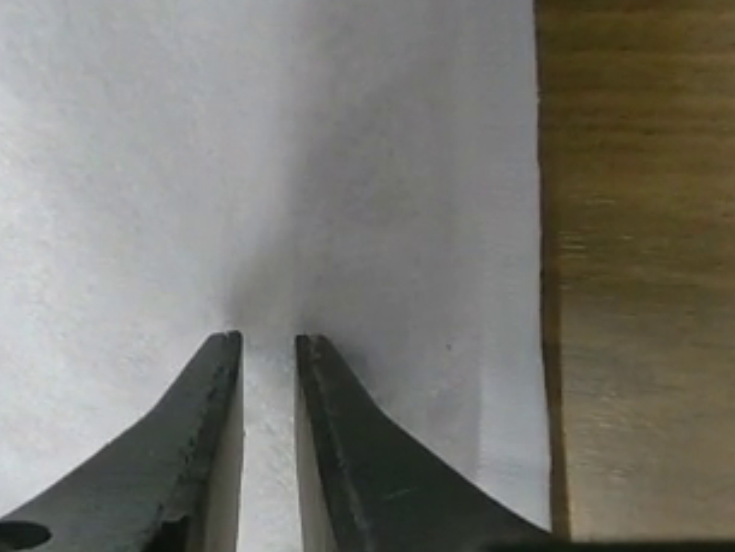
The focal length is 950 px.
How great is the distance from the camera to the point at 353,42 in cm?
13.8

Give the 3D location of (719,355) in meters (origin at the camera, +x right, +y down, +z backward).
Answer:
(0.051, 0.012, -0.143)

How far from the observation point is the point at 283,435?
0.17 meters

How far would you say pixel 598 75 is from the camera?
130 mm

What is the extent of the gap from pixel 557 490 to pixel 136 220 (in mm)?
86

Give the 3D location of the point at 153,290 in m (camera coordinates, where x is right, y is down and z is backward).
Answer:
(-0.039, 0.003, -0.170)

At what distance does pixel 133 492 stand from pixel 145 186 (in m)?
0.08

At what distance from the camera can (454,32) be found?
133 millimetres

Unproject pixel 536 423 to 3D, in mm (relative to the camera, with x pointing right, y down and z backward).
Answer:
(27, 24, -157)

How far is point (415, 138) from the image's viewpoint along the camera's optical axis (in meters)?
0.14

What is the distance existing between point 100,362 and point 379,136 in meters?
0.08

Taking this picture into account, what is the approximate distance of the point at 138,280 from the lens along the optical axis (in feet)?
0.56

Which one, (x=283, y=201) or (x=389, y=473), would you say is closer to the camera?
(x=389, y=473)

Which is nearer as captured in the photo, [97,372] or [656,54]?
[656,54]

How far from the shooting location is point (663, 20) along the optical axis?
12.5 cm

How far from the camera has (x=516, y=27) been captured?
0.13m

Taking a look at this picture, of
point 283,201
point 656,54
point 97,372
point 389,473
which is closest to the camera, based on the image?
point 389,473

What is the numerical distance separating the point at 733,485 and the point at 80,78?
123 millimetres

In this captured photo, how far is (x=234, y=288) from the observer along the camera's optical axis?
6.47 inches

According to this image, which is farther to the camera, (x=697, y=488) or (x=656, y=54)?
(x=697, y=488)

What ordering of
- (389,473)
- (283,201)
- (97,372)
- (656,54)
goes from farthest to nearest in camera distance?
(97,372) → (283,201) → (656,54) → (389,473)

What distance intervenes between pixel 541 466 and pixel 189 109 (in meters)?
0.08

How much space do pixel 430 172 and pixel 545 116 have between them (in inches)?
0.74
